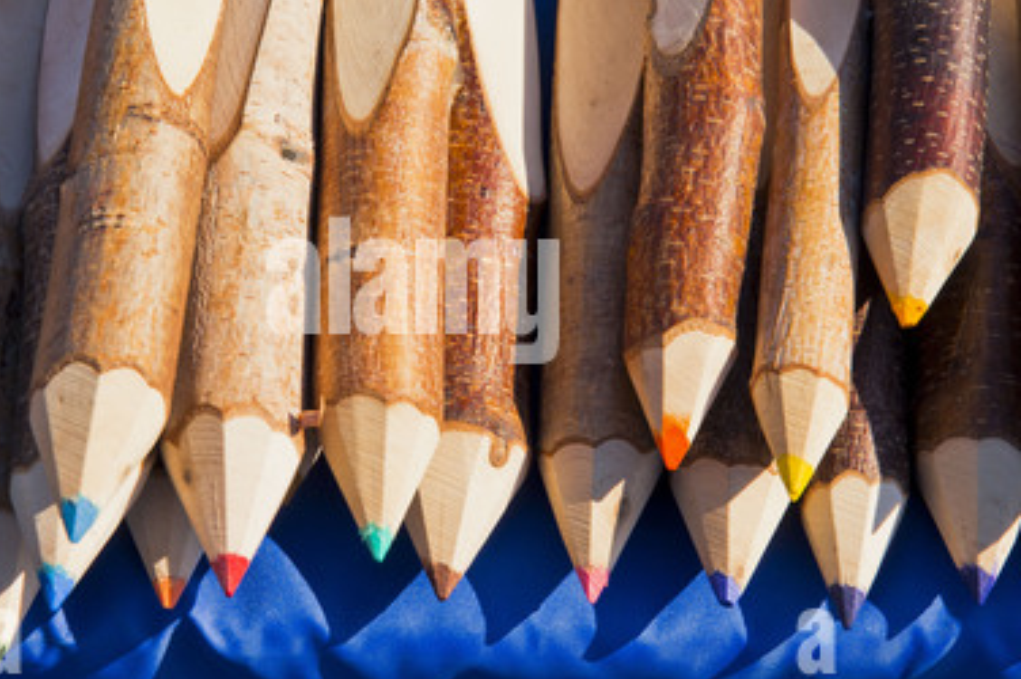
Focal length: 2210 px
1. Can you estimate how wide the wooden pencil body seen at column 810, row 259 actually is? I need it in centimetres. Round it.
about 1 cm
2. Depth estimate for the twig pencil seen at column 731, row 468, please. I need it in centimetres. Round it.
about 29 cm
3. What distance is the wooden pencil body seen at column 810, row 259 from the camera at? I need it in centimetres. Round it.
about 29 cm
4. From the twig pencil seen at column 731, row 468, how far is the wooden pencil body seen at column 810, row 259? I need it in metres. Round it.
about 0.03 m
